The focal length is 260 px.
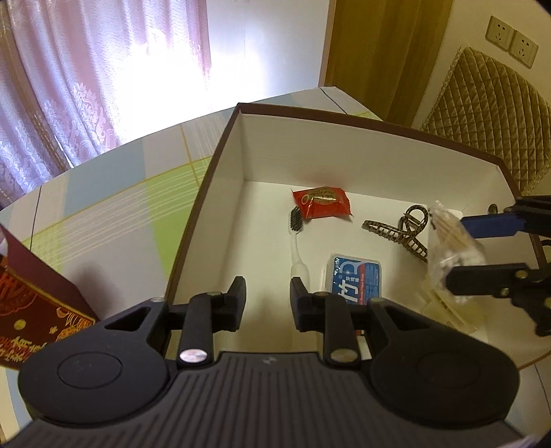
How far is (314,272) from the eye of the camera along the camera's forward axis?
0.265m

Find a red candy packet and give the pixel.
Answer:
(322, 202)

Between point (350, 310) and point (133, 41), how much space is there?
1254 millimetres

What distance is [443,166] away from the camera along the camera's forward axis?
0.843ft

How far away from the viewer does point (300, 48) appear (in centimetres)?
50.6

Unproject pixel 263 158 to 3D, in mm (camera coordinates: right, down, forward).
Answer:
(-8, -74, 298)

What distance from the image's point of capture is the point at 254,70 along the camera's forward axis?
75.6 centimetres

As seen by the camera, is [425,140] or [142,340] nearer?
[142,340]

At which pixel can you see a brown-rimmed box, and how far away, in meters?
(344, 119), 0.240 meters

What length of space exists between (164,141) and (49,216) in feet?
0.753

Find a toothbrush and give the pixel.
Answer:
[299, 272]

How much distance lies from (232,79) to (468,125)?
2.943 ft

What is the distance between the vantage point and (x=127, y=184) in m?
0.327

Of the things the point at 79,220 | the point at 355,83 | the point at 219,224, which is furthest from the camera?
the point at 355,83

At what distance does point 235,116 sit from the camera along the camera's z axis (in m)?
0.237

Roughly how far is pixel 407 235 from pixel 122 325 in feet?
0.978

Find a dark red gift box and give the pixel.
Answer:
(34, 310)

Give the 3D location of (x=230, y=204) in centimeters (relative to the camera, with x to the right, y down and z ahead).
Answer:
(-4.2, -1.7, 26.7)

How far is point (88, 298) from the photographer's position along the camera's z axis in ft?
0.759

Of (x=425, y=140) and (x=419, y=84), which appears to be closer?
(x=425, y=140)

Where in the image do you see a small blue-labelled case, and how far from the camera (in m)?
(358,276), 0.231 m

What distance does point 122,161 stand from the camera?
0.356 m

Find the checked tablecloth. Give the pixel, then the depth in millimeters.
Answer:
(103,207), 304 millimeters
